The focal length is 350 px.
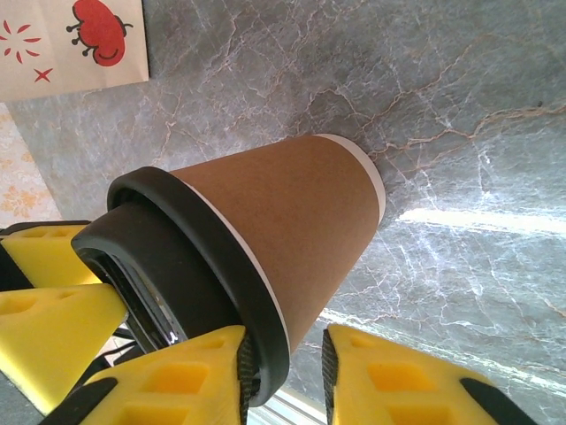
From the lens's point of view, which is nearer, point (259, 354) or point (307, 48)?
point (259, 354)

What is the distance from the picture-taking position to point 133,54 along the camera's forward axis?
229mm

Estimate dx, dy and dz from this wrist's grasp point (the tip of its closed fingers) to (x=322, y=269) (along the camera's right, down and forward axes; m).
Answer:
(0.011, -0.016, 0.020)

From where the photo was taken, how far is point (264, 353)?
0.299 ft

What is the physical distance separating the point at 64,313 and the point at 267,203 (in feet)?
0.253

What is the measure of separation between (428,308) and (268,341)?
0.368 ft

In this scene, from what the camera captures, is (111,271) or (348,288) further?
(348,288)

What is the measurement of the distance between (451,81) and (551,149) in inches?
1.57

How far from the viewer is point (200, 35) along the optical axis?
0.197 m

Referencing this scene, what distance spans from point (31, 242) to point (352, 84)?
16.5cm

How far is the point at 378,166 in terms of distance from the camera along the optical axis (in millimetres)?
158

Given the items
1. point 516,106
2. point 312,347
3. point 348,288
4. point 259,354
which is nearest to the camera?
point 259,354

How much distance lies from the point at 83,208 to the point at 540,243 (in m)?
0.527

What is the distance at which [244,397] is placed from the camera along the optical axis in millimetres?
84

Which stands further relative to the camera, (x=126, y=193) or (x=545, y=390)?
(x=545, y=390)

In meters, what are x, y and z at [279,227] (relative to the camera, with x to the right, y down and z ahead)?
(-0.002, 0.005, 0.104)

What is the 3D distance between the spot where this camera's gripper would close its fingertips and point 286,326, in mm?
5

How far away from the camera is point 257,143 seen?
0.203 metres

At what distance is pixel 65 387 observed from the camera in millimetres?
112

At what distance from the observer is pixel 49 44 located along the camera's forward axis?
0.192 metres

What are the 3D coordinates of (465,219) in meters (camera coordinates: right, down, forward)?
(0.074, 0.004, 0.142)

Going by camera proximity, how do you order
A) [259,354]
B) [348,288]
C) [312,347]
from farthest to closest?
[312,347] > [348,288] > [259,354]

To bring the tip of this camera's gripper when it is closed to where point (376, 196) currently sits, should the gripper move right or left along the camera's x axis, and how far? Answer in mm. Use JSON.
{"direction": "right", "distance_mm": 39}

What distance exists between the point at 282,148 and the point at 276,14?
0.223 ft

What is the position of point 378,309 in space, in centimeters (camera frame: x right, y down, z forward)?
(5.2, 5.6, 19.5)

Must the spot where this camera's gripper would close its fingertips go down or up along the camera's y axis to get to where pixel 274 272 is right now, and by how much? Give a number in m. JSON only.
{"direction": "up", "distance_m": 0.018}

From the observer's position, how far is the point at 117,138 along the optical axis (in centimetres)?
32.3
